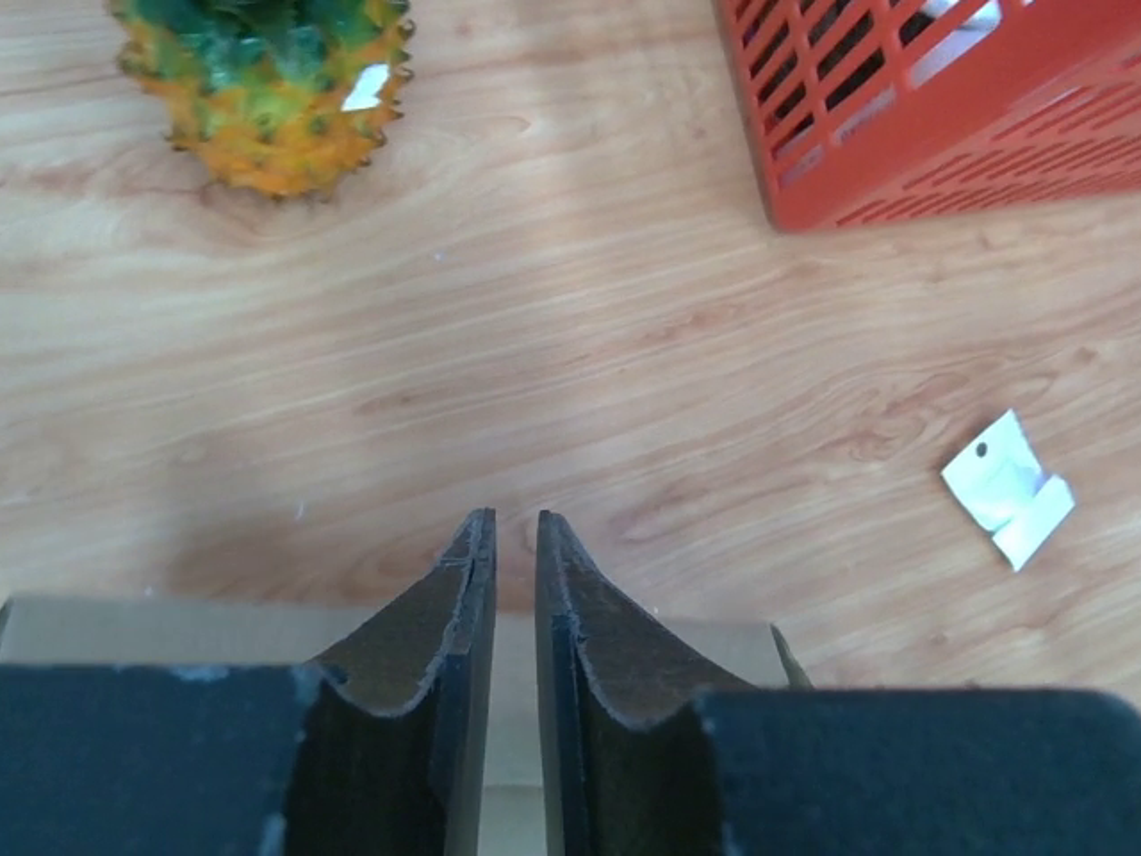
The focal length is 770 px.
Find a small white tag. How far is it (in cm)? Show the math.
Position in the image: (1020, 500)
Opposite edges: (973, 441), (1049, 534)
Size in pixels = √((1049 − 973)² + (534 − 441)²) = 120 px
Physical size ≈ 6.2 cm
Depth = focal length × physical size ÷ size in pixels = 770 × 6.2 ÷ 120 = 39.8 cm
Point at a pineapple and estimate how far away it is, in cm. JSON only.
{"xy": [273, 72], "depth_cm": 24.2}
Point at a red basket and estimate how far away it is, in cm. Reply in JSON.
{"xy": [993, 106], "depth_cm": 24.0}
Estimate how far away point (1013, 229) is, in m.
0.41
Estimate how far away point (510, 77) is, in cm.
36.1
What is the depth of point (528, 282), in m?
0.35
